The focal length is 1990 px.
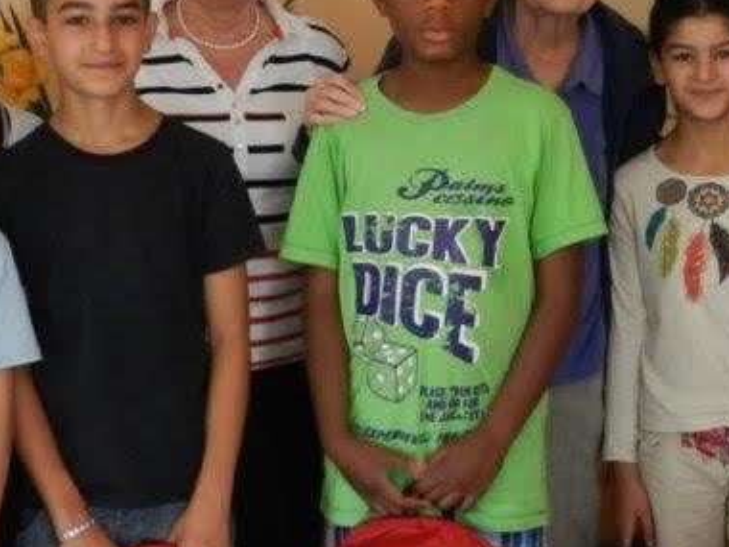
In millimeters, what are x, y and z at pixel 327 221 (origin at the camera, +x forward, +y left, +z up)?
(2811, 52, 73)

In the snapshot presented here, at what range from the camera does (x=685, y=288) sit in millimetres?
2944

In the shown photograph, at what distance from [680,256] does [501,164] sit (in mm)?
350

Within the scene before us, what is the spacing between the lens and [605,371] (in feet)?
10.1

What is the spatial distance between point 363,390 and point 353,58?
6.30 ft

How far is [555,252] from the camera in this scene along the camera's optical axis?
280 centimetres

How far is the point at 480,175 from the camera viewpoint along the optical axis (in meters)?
2.78

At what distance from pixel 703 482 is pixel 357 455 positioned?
1.81 ft

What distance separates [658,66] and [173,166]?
0.86 metres

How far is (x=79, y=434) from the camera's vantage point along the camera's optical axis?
8.80 ft

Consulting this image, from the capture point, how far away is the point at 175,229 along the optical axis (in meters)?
2.68

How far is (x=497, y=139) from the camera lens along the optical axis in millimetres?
2790

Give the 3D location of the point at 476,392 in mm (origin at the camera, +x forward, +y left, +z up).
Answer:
(2794, -158, -167)

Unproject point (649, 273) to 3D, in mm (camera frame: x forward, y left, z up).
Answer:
(2978, -429, 0)

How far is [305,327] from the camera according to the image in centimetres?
285

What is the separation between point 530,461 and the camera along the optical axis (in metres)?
2.85

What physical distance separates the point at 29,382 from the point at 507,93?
77 centimetres

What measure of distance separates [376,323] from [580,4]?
2.02 ft
